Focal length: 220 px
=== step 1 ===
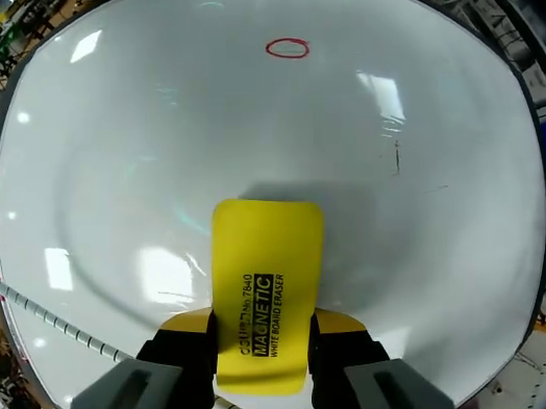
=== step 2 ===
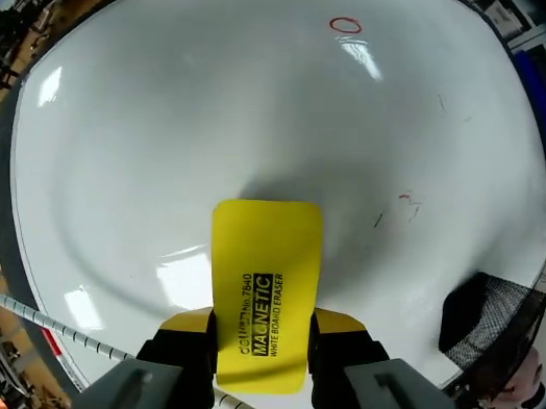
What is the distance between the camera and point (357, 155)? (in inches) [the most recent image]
Approximately 5 inches.

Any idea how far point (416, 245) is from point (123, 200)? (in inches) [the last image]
The distance is about 8 inches.

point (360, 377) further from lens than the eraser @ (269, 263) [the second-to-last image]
No.

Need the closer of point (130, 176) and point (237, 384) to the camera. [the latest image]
Point (237, 384), it seems.

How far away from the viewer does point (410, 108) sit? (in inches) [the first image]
Depth: 5 inches.

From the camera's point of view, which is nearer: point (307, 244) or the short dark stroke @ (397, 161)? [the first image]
Point (307, 244) is nearer.

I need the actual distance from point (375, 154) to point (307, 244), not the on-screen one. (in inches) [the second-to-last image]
Somewhere around 3 inches.

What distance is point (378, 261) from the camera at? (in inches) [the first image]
The depth is 5 inches.

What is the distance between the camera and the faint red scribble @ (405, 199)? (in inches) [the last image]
Estimated at 5 inches.

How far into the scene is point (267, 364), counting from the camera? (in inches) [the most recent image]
Approximately 3 inches.

